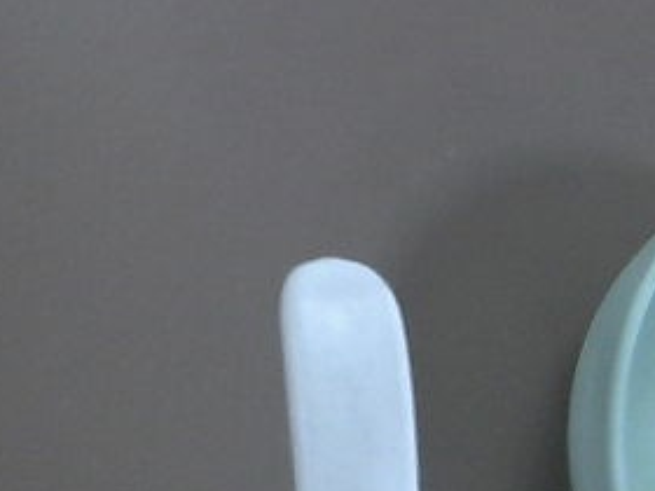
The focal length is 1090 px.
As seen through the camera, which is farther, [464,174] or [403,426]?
[464,174]

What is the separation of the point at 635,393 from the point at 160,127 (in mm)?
139

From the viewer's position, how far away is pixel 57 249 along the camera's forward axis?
25.9 centimetres

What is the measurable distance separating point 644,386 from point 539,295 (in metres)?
0.035

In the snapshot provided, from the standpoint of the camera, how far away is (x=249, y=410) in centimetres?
26.7

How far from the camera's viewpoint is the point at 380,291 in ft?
0.428

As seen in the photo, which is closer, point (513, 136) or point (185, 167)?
point (185, 167)

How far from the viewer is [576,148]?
0.307 m

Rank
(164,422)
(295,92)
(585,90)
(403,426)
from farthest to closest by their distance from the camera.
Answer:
(585,90), (295,92), (164,422), (403,426)

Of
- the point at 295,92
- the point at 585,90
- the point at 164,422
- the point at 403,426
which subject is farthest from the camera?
the point at 585,90

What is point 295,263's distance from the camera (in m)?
0.276

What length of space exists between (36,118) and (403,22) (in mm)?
103

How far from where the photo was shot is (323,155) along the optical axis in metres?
0.283

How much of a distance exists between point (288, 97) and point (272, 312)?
2.22 inches

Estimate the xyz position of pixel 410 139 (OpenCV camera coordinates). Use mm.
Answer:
(22, -29, 292)

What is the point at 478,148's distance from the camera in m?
0.298

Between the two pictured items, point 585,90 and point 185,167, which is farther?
point 585,90

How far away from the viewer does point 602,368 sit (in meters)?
0.249

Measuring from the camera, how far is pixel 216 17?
11.02 inches

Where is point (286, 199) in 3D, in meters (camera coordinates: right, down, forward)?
(-0.010, -0.012, 0.278)

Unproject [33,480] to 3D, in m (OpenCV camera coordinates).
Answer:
(-0.066, 0.053, 0.250)
